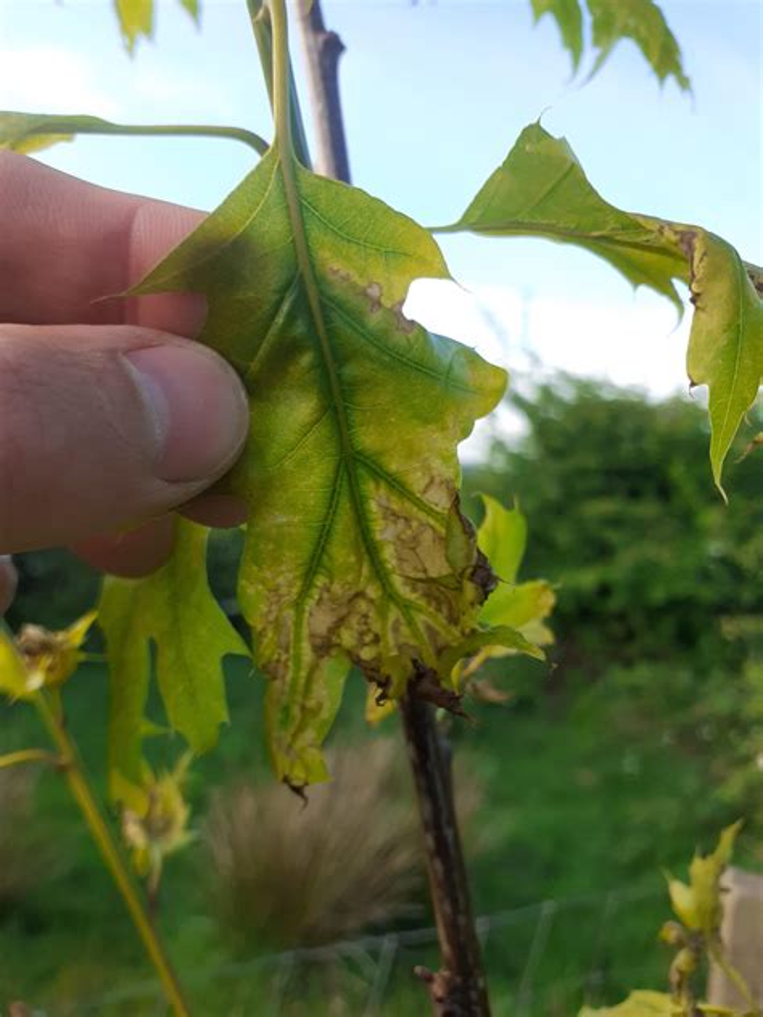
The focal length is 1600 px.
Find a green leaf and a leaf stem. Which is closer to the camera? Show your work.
Green leaf: at (337, 441), depth ≈ 21.5 cm
Leaf stem: at (108, 847), depth ≈ 28.8 cm
Comparison: 21.5 < 28.8
Closer to the camera: green leaf
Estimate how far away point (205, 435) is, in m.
0.22
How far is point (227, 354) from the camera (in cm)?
22.1
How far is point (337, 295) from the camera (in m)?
0.22
